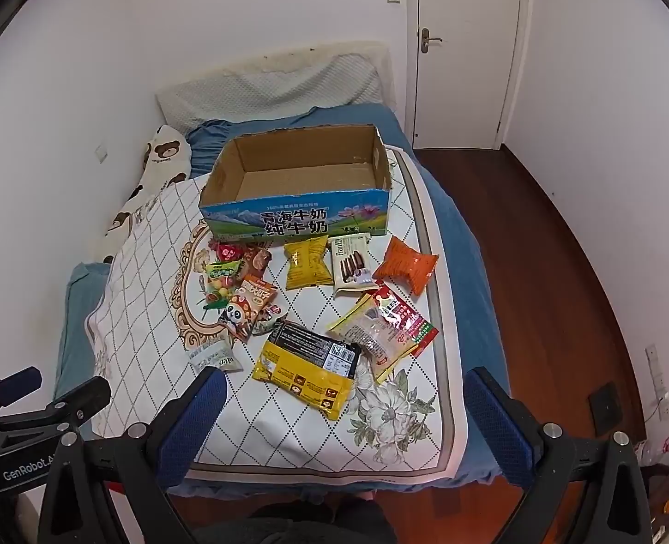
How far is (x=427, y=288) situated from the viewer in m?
0.467

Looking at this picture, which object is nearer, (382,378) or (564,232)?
(382,378)

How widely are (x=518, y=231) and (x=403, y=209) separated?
142.3cm

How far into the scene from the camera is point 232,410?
1.344 ft

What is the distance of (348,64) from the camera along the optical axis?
1438mm

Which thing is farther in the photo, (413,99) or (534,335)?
(413,99)

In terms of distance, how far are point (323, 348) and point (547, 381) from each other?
4.108 ft

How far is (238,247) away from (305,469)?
42.7cm

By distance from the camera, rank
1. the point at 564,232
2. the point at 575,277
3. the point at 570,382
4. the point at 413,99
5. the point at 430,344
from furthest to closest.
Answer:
the point at 413,99 > the point at 564,232 > the point at 575,277 > the point at 570,382 > the point at 430,344

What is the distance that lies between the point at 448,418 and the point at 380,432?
10.7cm

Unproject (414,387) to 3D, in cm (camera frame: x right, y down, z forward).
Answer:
(12.1, 17.4, 39.6)

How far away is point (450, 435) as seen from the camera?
1.177 feet

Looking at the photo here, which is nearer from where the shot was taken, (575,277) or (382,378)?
(382,378)

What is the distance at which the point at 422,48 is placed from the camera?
1404 mm

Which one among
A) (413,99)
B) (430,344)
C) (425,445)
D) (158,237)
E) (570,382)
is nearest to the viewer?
(425,445)

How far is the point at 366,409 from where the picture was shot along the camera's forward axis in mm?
385

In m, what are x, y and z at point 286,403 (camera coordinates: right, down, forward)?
(-0.076, 0.205, 0.408)

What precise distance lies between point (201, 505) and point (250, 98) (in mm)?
2291

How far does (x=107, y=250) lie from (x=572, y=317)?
237.5 centimetres

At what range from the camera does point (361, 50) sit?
4.503 feet

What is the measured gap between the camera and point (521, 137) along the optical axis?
1.747 metres

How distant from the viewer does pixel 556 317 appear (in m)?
1.180

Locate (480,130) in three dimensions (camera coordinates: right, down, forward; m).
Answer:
(1.192, -1.196, 1.934)
